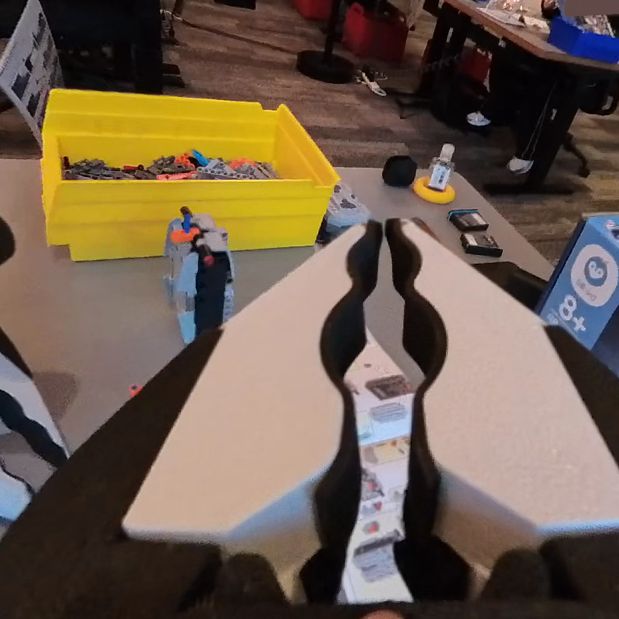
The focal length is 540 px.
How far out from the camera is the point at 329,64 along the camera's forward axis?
3320 millimetres

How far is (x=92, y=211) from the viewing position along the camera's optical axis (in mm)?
549

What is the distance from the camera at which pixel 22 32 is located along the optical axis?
1.413 m

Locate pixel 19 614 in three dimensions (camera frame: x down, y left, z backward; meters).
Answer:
(0.031, 0.029, -0.065)

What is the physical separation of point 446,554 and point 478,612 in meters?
0.388

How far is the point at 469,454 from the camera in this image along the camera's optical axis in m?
0.072

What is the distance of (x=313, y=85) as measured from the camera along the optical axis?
125.97 inches

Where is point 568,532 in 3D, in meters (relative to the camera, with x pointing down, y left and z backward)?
(0.026, -0.032, -0.062)

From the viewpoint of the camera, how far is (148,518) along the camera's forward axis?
0.234 feet

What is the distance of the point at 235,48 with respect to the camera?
3.443 m

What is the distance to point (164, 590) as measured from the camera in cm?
6.4

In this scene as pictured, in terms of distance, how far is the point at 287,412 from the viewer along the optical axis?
82mm

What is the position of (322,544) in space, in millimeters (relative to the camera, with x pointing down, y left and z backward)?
(33, -3, -79)
